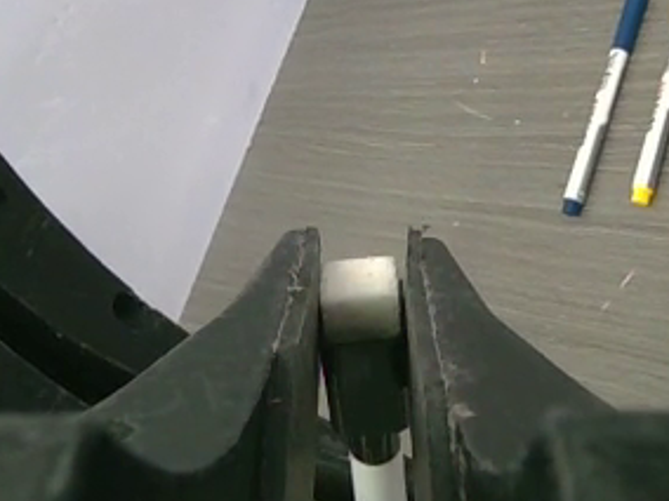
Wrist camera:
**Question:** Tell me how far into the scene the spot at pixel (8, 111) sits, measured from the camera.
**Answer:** 72.1 cm

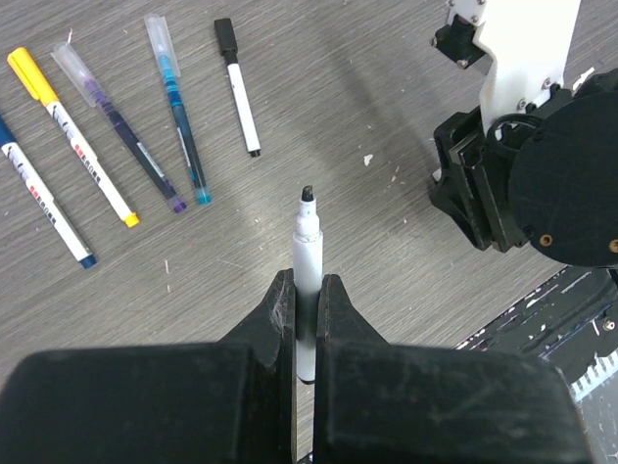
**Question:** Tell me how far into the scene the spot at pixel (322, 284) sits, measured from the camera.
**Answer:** 12.6 cm

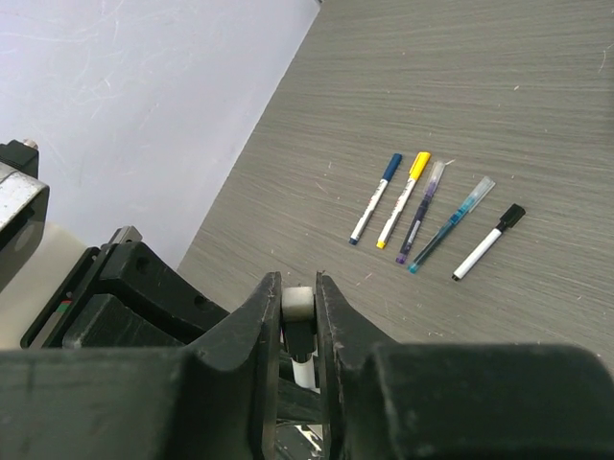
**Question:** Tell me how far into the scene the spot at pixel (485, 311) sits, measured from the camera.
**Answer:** 39.0 cm

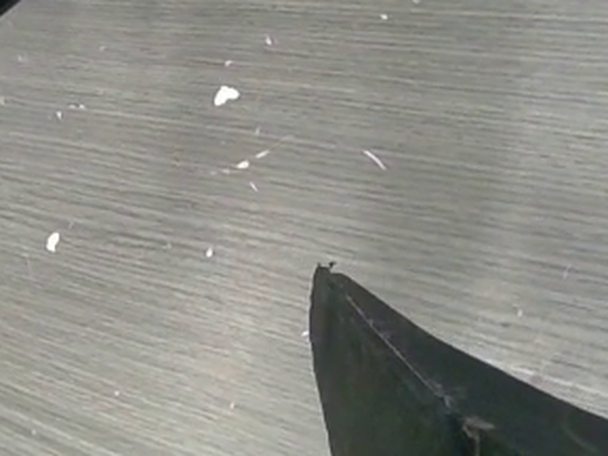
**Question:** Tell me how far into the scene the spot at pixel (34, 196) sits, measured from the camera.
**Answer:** 36.2 cm

